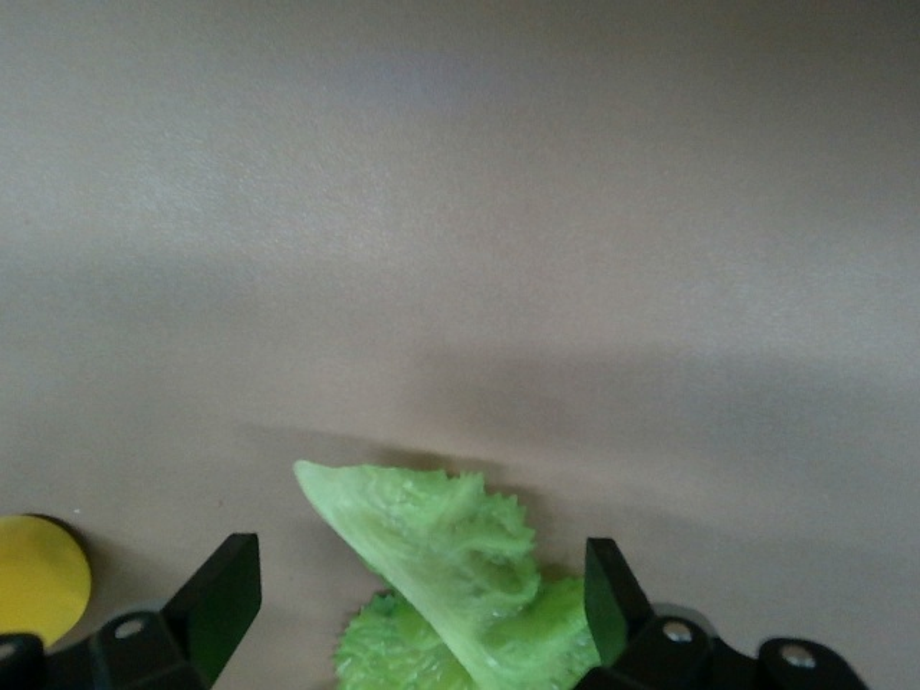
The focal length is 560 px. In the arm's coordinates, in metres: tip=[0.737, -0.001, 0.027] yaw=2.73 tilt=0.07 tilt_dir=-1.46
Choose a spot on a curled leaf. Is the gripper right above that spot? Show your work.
Curled leaf: at (446, 575)
Going straight down, the gripper lands at: (426, 549)
Error right in the image ≈ 0.006 m
Error up in the image ≈ -0.005 m
Image right, in the arm's axes = (cos(yaw), sin(yaw)) = (cos(2.73), sin(2.73)) = (-0.916, 0.400)
Image up, in the arm's axes = (-sin(yaw), cos(yaw)) = (-0.400, -0.916)
Move = error right × image right + error up × image up = 0.006 × (-0.916, 0.400) + (-0.005) × (-0.400, -0.916) = (-0.003, 0.007) m
Target = tip + move = (0.737, -0.001) + (-0.003, 0.007) = (0.734, 0.006) m
Length of the move = √((-0.003)² + 0.007²) = 0.008 m
Lined up (within 0.02 m)? 0.008 < 0.02, so yes
